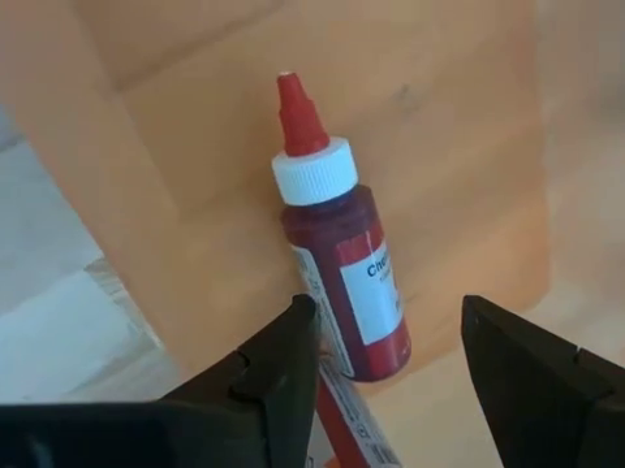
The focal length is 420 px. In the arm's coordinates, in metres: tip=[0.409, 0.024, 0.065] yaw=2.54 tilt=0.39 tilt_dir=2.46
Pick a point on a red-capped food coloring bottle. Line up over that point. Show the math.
Red-capped food coloring bottle: pixel (330, 213)
Where the gripper would land: (337, 249)
Offset right in the picture ≈ -0.002 m
Offset up in the picture ≈ 0.012 m
Picture right, in the arm's axes = (cos(yaw), sin(yaw)) = (cos(2.54), sin(2.54)) = (-0.824, 0.566)
Picture up, in the arm's axes = (-sin(yaw), cos(yaw)) = (-0.566, -0.824)
Move = offset right × picture right + offset up × picture up = -0.002 × (-0.824, 0.566) + 0.012 × (-0.566, -0.824) = (-0.005, -0.011) m
New position = tip + move = (0.409, 0.024) + (-0.005, -0.011) = (0.404, 0.013) m
Length of the move = √((-0.005)² + (-0.011)²) = 0.012 m
Lined up before moving (within 0.02 m)? 0.012 < 0.02, so yes
